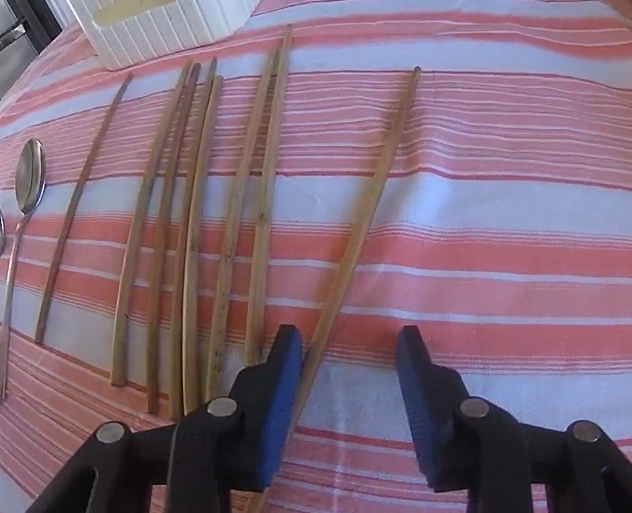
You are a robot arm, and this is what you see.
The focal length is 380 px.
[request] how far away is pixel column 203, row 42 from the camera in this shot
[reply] I'd estimate 266 millimetres.
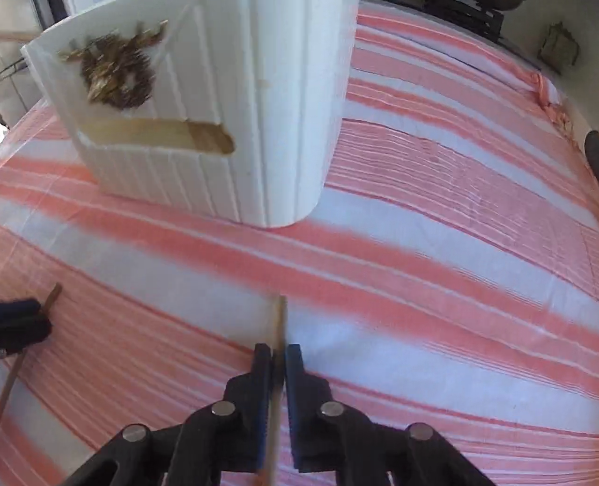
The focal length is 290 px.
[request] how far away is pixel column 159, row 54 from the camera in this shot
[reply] I'd estimate 74 millimetres.
